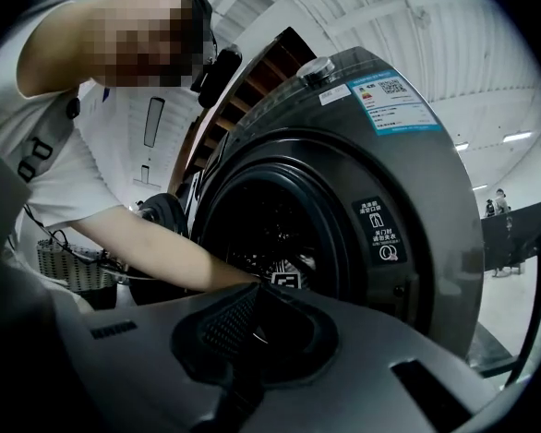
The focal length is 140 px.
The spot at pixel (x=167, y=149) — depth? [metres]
about 2.49 metres

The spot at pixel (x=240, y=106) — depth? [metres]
about 1.22 metres

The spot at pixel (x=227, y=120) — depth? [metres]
about 1.34 metres

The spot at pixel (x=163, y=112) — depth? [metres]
about 1.62 metres

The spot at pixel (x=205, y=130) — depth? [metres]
about 1.32 metres

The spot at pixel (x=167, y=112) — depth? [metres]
about 1.64 metres

